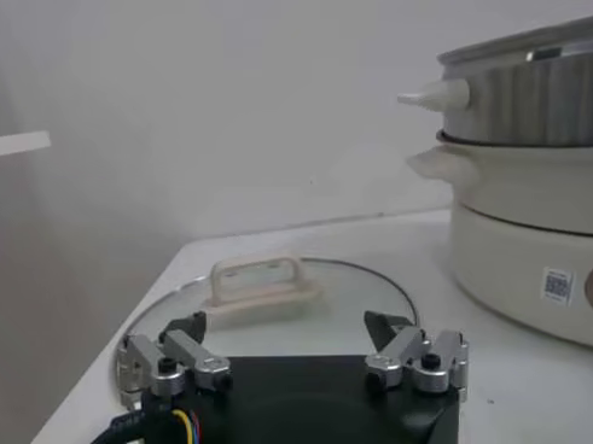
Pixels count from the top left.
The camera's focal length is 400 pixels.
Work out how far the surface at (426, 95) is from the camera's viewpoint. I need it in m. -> 0.336 m
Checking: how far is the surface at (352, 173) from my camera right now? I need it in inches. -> 25.3 in
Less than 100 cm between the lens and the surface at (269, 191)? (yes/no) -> yes
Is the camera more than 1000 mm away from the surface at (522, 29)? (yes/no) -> no
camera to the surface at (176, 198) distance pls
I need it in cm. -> 65.0 cm
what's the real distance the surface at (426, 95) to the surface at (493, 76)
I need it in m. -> 0.053 m
